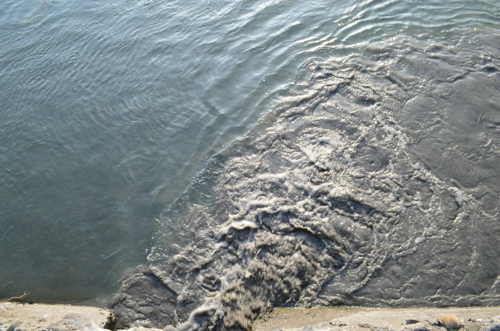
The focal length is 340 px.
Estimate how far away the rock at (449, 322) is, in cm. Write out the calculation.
Edge pixels: (438, 321), (460, 321)
Actual size ~ 22.1 cm
Size in the image = 460 - 438 = 22 px
Depth = focal length * actual size / size in the image = 340 * 22.1 / 22 = 341.5 cm
